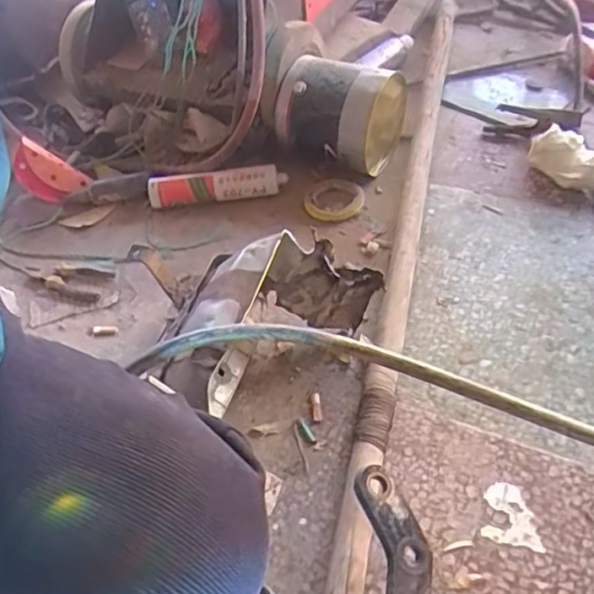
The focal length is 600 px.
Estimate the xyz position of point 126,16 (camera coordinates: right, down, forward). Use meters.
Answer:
(-0.308, -0.505, 1.076)

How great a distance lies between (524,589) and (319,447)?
0.777 ft

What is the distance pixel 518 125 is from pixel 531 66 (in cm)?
31.1

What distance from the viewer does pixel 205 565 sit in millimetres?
248

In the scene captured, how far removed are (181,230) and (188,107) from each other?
0.744 feet

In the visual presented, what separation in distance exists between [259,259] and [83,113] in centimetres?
73.2

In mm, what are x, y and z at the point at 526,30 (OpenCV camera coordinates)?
(535, -621, 1399)

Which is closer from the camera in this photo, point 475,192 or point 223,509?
point 223,509

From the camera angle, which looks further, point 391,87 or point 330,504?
point 391,87

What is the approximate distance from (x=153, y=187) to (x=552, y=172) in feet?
2.053

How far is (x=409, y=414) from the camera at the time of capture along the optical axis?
68.3 centimetres

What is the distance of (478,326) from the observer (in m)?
0.757

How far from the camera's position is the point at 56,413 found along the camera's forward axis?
0.902 ft

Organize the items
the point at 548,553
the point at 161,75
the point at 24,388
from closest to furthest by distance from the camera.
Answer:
the point at 24,388
the point at 548,553
the point at 161,75

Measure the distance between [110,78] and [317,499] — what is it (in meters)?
0.858

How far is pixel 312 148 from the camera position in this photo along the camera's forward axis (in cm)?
96.3

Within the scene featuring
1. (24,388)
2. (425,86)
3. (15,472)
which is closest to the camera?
(15,472)

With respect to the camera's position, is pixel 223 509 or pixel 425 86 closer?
pixel 223 509

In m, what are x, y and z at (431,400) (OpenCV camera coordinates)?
(0.155, 0.119, 0.689)

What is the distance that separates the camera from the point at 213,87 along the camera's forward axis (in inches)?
40.46

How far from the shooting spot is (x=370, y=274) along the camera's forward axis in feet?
2.254

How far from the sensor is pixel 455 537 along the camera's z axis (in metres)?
0.584

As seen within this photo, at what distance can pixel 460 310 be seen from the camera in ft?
2.548
